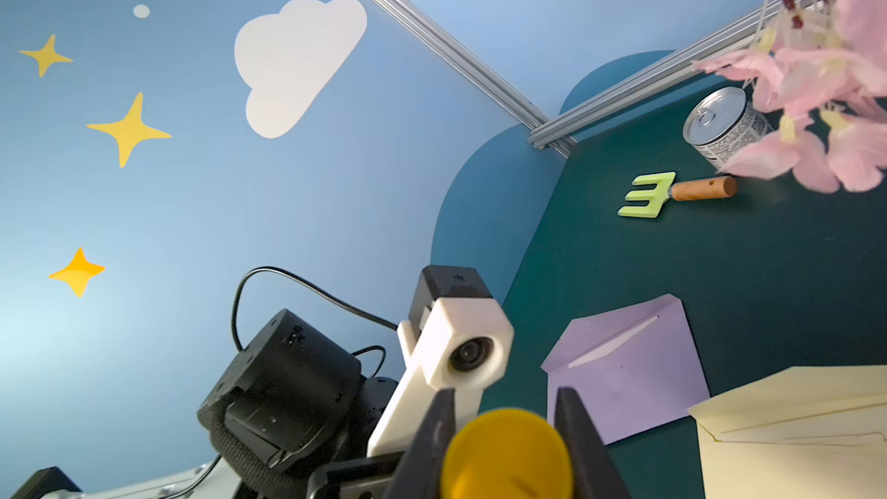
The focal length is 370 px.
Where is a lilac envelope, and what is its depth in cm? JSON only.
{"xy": [625, 355], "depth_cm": 43.6}
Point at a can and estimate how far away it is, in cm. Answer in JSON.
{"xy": [725, 125], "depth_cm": 41.7}
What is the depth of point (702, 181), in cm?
45.7
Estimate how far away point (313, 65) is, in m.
0.70
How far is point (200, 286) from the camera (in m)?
0.59
